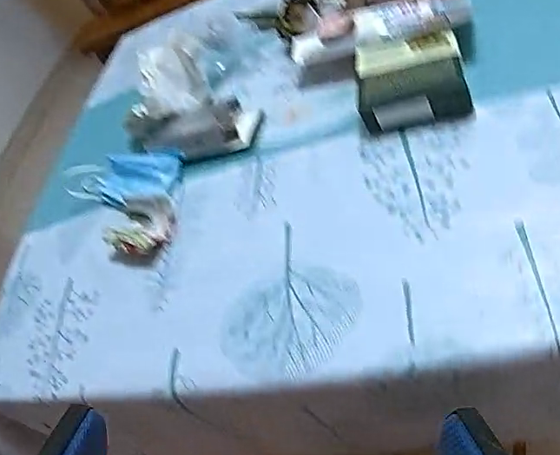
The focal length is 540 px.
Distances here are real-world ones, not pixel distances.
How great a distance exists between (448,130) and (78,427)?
1.223 feet

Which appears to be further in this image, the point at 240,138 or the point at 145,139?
the point at 145,139

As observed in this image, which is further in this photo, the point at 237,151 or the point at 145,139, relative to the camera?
the point at 145,139

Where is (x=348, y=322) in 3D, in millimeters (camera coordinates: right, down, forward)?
(44, 60, 335)

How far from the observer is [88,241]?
505mm

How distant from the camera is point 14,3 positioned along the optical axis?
256.7 centimetres

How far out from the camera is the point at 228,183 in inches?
18.52

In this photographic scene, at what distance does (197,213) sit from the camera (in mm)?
462

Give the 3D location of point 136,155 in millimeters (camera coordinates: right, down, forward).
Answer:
(-155, -80, 568)

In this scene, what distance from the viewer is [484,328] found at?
294 millimetres

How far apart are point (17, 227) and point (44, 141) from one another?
0.59 m

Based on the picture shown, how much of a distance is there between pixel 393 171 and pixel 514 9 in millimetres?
253

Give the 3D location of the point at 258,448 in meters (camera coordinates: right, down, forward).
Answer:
(-0.017, 0.178, 0.407)

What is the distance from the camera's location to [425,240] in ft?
1.15

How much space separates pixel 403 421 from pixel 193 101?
0.38m

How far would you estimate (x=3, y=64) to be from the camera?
2.47 metres

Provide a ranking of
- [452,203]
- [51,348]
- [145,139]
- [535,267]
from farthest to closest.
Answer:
1. [145,139]
2. [51,348]
3. [452,203]
4. [535,267]

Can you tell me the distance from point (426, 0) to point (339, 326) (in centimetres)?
31.6

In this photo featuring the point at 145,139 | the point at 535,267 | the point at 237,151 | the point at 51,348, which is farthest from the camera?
the point at 145,139

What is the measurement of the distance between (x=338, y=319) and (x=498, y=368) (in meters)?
0.11

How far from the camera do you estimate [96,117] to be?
682 mm

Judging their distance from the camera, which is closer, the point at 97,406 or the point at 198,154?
the point at 97,406

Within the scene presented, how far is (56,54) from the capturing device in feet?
9.36
